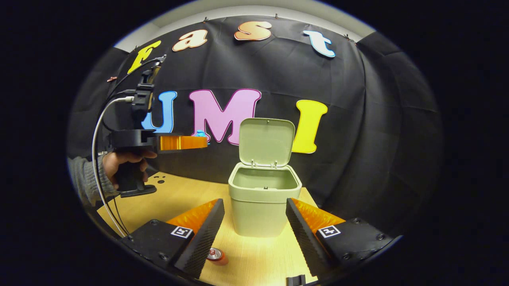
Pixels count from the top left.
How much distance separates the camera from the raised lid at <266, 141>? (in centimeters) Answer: ~44.6 centimeters
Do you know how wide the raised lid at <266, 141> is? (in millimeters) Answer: ~191 millimeters
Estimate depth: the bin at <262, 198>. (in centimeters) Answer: ~28.6 centimeters
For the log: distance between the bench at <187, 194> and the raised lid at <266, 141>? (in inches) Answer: ~21.5 inches
